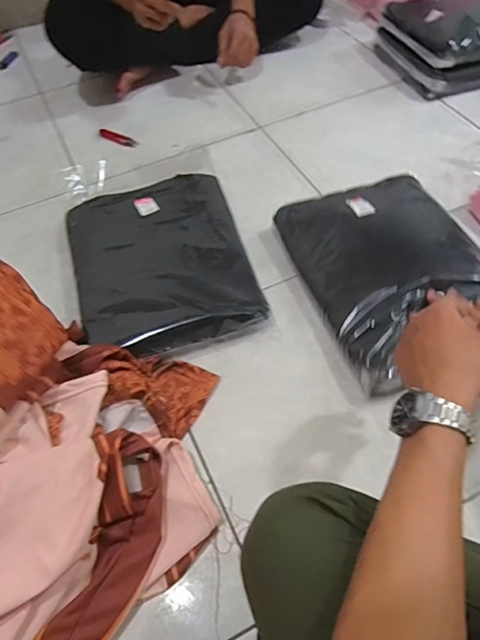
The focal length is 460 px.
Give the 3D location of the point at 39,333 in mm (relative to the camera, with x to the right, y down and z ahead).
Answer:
(-221, 15, 502)

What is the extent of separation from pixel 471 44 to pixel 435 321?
87.1cm

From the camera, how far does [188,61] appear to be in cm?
112.4

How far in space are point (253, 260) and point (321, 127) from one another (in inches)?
15.69

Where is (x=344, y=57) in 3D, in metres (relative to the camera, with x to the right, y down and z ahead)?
(0.262, -0.660, 1.147)

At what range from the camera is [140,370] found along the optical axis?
61.9 cm

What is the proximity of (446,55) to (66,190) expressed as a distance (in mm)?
815

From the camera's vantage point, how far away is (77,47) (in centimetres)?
94.6

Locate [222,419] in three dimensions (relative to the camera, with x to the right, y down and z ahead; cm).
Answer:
(-2.3, 13.3, 61.0)

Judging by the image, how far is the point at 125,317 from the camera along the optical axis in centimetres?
65.3

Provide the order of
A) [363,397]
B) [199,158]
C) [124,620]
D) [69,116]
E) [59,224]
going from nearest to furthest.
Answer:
1. [124,620]
2. [363,397]
3. [59,224]
4. [199,158]
5. [69,116]

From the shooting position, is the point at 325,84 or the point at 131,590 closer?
the point at 131,590

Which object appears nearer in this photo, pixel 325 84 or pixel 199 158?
pixel 199 158

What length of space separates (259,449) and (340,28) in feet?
3.798

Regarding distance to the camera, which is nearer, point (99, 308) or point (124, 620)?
point (124, 620)

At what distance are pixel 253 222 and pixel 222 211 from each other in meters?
0.065

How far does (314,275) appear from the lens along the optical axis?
27.21 inches

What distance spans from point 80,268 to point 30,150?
41.4 cm

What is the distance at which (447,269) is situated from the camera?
0.668m

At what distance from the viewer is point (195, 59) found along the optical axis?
3.698 feet

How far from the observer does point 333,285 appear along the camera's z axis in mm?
672

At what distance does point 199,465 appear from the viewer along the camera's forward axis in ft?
1.921

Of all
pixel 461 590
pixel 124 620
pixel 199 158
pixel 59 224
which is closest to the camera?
pixel 461 590
